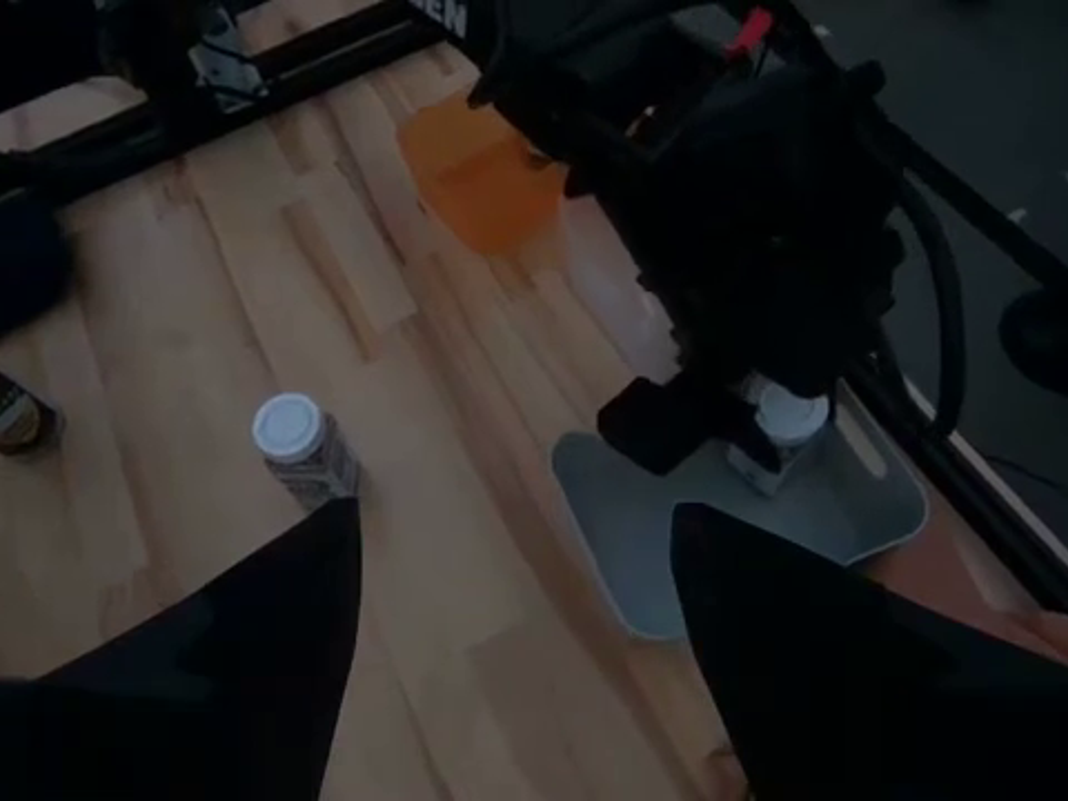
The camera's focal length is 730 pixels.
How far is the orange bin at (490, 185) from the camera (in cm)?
65.6
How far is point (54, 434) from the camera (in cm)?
60.3
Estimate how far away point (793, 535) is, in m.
0.49
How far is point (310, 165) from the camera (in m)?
0.72
